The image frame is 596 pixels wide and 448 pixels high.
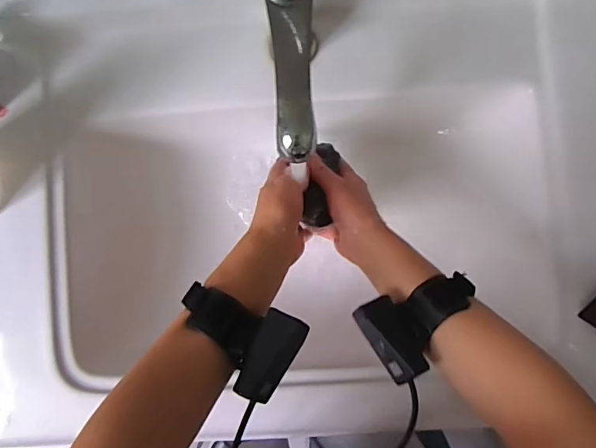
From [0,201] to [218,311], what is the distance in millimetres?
309

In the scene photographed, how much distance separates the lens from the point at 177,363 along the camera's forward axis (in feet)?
1.074

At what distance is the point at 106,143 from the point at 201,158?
0.389 feet

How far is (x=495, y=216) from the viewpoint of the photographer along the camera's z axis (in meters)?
0.534

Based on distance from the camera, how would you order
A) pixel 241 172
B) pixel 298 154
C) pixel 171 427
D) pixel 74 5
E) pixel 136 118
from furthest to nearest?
pixel 241 172, pixel 136 118, pixel 74 5, pixel 298 154, pixel 171 427

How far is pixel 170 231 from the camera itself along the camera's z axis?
565mm

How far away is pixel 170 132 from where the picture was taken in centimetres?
55.7

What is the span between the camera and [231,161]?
59.9 cm

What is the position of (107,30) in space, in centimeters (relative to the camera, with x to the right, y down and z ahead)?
(-21.7, -21.9, 49.1)

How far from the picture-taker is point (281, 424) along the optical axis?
1.488 feet

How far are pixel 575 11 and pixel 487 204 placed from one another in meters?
0.222

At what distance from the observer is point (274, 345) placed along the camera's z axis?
0.356 m

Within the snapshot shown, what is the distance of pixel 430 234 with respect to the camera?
23.23 inches

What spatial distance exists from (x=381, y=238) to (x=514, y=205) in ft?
0.634

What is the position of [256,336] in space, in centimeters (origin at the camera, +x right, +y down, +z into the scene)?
(-3.4, 8.8, 35.6)

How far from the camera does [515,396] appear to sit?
33.4 centimetres

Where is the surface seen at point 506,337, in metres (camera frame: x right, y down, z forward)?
(0.162, 0.088, 0.356)

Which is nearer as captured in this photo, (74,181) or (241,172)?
(74,181)

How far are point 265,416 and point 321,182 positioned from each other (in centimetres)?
24.0

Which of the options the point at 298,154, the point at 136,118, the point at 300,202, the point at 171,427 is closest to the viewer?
the point at 171,427

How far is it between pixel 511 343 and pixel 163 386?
0.263 m

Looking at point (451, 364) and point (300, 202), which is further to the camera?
point (300, 202)

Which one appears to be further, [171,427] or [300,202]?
[300,202]
